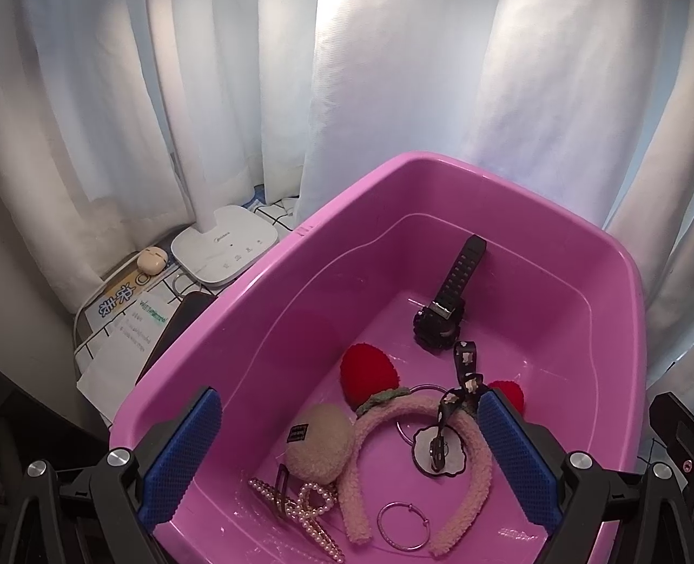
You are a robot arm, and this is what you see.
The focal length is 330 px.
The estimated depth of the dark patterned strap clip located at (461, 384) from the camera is 30.2 cm.
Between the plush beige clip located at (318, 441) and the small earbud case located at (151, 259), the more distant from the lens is the small earbud case.
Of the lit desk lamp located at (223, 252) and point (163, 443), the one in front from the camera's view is point (163, 443).
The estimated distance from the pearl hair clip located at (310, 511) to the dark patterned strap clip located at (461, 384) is 18.6 cm.
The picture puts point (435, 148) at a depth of 31.2 cm.
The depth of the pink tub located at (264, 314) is 20.1 cm.
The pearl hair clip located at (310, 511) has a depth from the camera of 22.5 cm.
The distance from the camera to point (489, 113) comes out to 24.5 cm.
